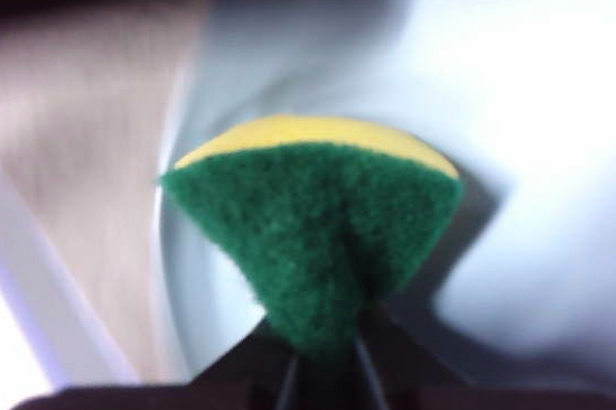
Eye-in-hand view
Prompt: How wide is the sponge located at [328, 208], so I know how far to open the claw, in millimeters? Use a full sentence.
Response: The sponge located at [328, 208] measures 56 mm across.

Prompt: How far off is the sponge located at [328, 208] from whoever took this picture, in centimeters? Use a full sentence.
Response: The depth of the sponge located at [328, 208] is 9.3 cm.

